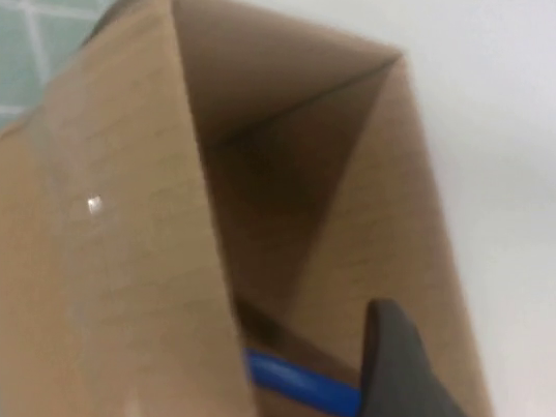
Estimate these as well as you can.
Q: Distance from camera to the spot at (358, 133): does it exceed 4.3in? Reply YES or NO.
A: YES
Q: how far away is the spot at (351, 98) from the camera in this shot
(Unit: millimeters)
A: 253mm, roughly.
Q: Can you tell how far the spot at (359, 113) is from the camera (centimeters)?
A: Somewhere near 25.1cm.
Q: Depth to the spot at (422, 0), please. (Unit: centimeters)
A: Depth: 25.8cm.
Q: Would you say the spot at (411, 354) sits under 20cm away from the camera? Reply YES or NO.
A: YES
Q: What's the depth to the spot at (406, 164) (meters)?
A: That's 0.241m.
